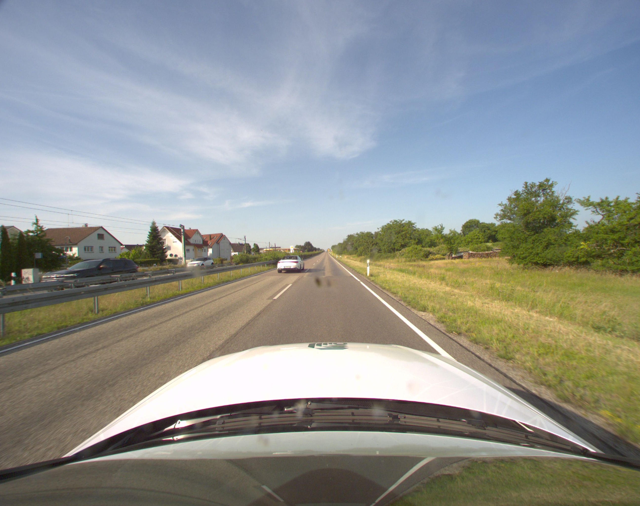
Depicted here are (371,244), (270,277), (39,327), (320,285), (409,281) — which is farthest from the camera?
(371,244)

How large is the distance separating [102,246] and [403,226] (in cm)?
7296

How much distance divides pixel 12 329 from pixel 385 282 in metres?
12.2

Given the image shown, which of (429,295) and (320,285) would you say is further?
(320,285)

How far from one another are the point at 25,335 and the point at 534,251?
2447 cm

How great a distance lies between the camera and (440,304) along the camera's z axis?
23.9 feet

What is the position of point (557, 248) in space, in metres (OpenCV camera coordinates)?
(15.85, -0.18, 16.28)

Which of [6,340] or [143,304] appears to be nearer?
[6,340]

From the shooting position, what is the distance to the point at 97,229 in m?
52.1

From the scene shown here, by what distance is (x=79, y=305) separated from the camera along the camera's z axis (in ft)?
23.9

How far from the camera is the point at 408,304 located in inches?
284

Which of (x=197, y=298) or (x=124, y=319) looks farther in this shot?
(x=197, y=298)

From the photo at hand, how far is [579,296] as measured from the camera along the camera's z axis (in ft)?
34.5

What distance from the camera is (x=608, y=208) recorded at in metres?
13.7

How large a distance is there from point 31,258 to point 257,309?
42.4 m

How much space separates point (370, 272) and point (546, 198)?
15385 mm

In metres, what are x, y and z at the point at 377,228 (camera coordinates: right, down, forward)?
(15.60, -6.78, 70.00)

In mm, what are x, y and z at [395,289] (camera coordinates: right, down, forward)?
(2997, 1555, 10031)

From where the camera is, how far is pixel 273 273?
1918 cm

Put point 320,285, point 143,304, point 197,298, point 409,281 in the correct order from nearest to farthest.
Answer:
point 143,304 < point 197,298 < point 320,285 < point 409,281

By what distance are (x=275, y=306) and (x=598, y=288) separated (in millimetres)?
14843

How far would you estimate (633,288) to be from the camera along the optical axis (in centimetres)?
1098

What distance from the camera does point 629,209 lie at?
12.4 m
